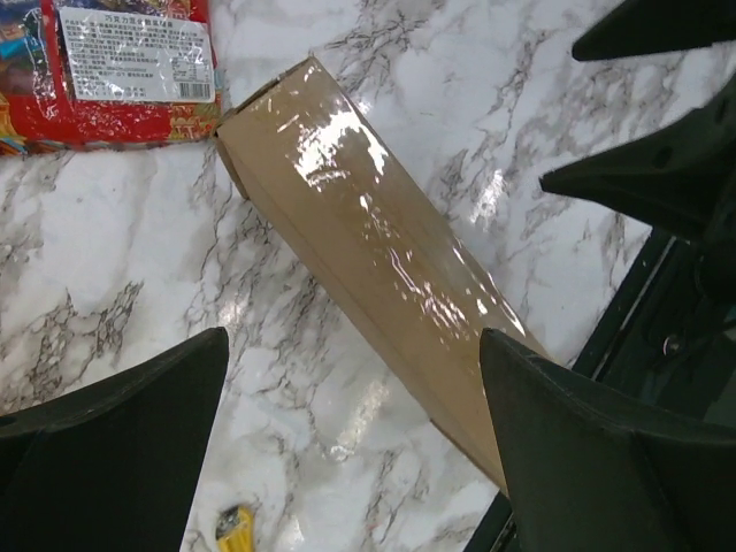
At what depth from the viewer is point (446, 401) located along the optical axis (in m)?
0.23

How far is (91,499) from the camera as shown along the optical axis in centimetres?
7.7

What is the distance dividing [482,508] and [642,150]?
0.37 m

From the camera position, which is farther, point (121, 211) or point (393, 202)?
point (121, 211)

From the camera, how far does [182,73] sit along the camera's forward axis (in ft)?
1.16

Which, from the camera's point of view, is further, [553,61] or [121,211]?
[553,61]

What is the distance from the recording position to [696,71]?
0.46 meters

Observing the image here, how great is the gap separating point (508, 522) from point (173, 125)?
472mm

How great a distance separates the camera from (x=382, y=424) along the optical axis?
41.0 centimetres

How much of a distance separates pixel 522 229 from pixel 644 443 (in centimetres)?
39.3

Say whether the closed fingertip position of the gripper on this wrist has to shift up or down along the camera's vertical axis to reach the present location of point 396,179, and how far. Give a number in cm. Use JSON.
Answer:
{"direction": "up", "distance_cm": 6.8}

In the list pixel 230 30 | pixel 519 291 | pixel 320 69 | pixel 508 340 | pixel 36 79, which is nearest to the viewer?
pixel 508 340

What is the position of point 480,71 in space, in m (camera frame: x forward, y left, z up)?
(0.421, -0.103, 0.197)

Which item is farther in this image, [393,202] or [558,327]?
[558,327]

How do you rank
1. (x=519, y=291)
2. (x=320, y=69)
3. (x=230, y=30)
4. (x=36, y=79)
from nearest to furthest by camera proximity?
(x=320, y=69), (x=36, y=79), (x=230, y=30), (x=519, y=291)

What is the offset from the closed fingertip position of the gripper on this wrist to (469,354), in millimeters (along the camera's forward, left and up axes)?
(78, -56, -18)

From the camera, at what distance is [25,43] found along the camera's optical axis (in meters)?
0.32

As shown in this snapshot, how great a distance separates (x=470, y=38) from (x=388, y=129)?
0.12 metres

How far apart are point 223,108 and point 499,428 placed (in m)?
0.35

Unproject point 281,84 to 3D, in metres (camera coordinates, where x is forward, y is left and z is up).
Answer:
(0.209, 0.042, 0.092)

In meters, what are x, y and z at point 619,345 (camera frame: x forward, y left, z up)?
(0.455, -0.253, -0.065)

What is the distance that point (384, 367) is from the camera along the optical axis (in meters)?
0.41

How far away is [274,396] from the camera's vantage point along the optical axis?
0.39 m

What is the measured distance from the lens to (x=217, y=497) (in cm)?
38.5

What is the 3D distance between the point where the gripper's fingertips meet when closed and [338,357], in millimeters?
258

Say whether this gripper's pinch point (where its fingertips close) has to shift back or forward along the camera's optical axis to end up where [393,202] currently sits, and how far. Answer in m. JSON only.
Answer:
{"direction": "forward", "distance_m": 0.070}

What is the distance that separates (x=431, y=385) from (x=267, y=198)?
12.1cm
